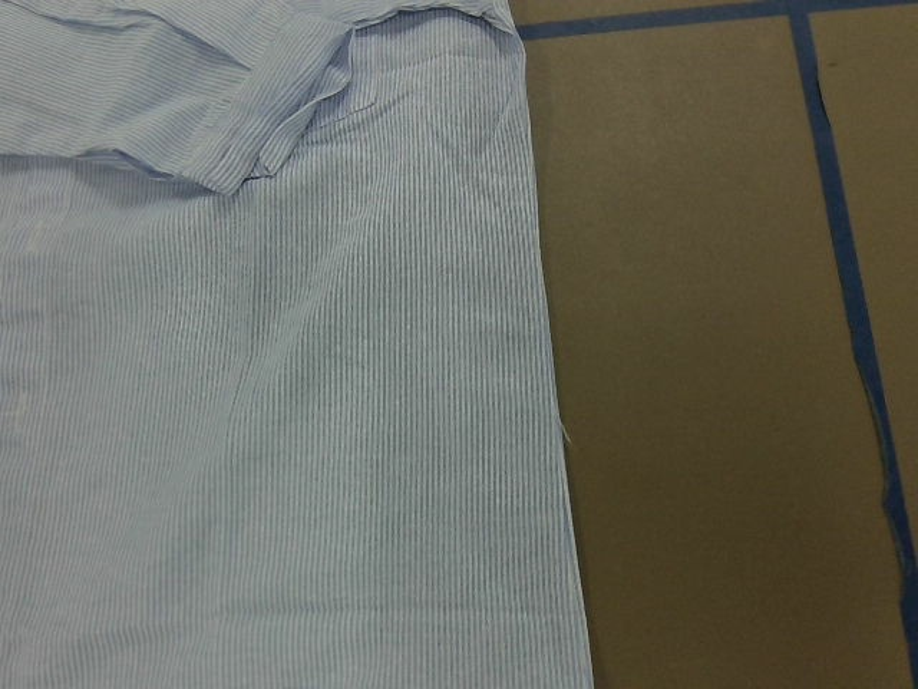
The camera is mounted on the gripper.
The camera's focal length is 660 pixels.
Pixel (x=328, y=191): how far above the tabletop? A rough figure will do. Approx. 0 mm
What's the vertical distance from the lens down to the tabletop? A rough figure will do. Approx. 305 mm
